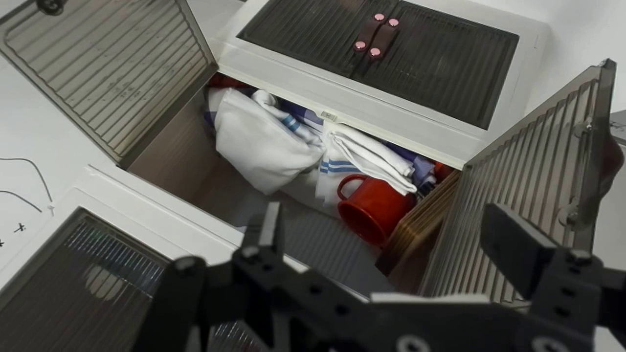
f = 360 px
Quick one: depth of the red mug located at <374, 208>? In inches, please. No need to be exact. The range from the camera to the red mug located at <374, 208> is 19 in.
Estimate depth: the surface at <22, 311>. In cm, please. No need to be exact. In camera coordinates, the surface at <22, 311> has a depth of 38 cm.
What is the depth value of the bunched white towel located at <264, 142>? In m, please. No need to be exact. Measured from the camera, the bunched white towel located at <264, 142> is 0.54 m away.
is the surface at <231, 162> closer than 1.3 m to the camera Yes.
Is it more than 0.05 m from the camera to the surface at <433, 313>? Yes.
